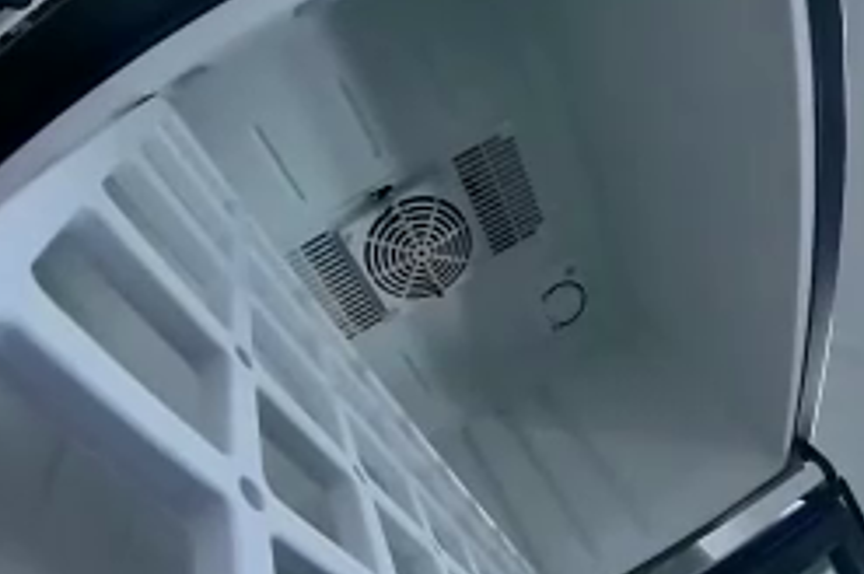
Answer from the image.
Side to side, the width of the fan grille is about 0.08 metres.
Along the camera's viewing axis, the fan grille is 0.38 metres out.
